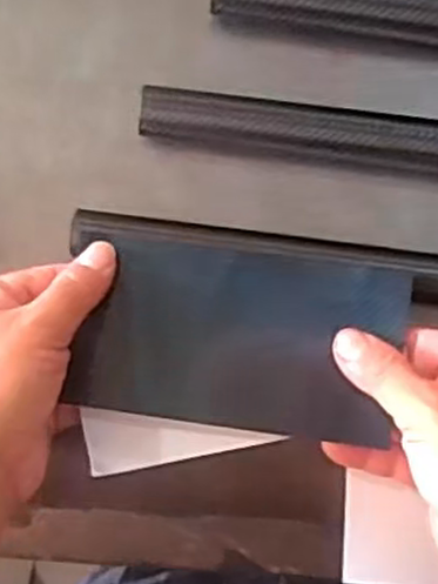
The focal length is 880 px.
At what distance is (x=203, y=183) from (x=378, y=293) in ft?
0.329

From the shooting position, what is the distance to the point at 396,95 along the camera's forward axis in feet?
1.412

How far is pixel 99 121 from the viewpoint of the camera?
437 millimetres

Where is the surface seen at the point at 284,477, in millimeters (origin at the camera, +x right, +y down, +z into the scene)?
(31, 89, 425)

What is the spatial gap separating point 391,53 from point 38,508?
27.7cm

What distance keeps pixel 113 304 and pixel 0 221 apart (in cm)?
7.5

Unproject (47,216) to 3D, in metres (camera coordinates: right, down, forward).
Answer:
(-0.085, -0.037, 0.431)

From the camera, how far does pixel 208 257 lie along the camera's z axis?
15.65 inches

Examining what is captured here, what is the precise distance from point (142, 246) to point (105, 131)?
73 mm

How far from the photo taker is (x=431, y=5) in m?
0.425

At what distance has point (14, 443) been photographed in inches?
13.73

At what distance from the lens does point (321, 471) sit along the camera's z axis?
423 mm

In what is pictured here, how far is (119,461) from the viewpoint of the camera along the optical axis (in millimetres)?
405

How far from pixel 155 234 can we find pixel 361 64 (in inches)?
5.11

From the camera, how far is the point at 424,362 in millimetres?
390

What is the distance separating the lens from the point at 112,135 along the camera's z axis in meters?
0.436

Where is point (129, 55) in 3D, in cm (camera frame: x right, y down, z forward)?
(-4.5, -11.7, 43.8)

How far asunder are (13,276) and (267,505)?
16.3cm
